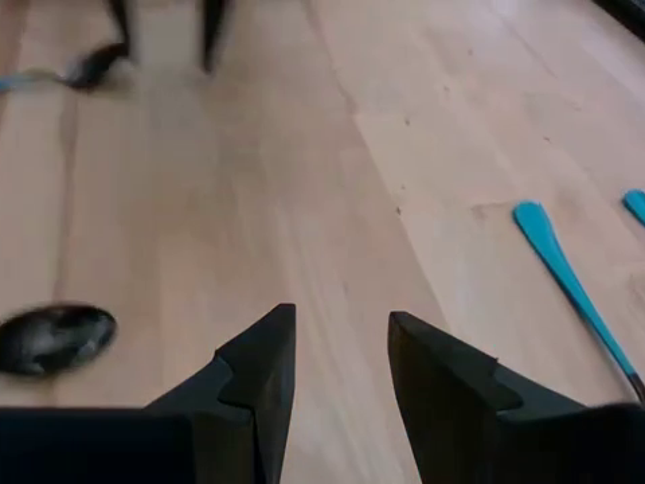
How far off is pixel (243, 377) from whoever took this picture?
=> ~6.6 centimeters
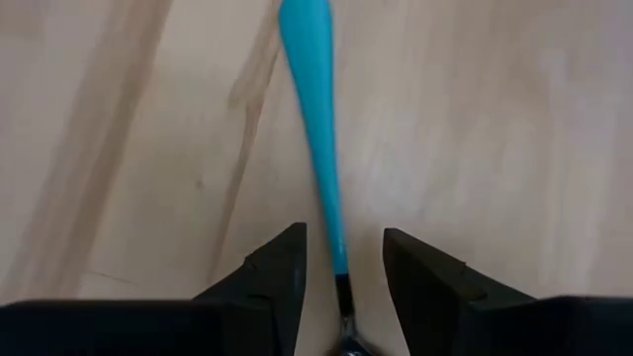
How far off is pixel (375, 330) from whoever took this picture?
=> ~11.9 centimeters
